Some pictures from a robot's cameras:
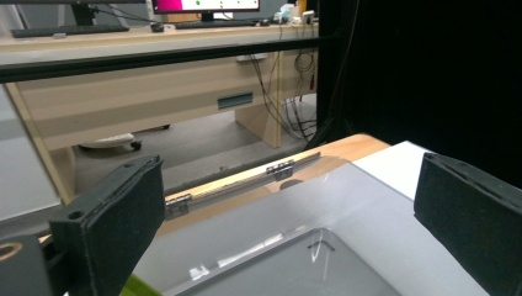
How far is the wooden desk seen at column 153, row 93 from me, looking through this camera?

Approximately 1.23 m.

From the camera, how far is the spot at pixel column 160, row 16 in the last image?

Approximately 1.52 m.

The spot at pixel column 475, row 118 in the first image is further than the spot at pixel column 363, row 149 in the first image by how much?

Approximately 0.54 m.

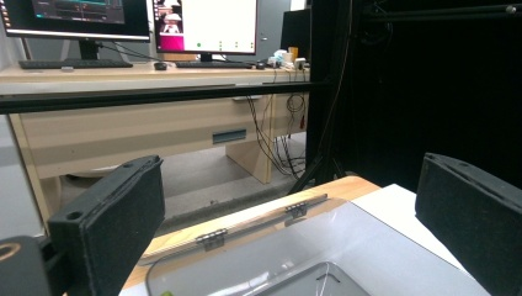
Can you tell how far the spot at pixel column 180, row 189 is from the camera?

Approximately 1.70 m.

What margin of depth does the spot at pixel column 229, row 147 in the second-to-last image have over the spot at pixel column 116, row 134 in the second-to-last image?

Approximately 0.56 m.

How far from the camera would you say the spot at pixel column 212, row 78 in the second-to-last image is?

Approximately 1.33 m.

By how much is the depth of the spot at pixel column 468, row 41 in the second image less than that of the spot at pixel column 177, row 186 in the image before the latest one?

0.42 m.

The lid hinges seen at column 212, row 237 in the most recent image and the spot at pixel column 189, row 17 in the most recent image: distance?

Approximately 1.54 m.

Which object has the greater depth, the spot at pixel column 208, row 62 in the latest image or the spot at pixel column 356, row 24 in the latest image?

The spot at pixel column 208, row 62 in the latest image.

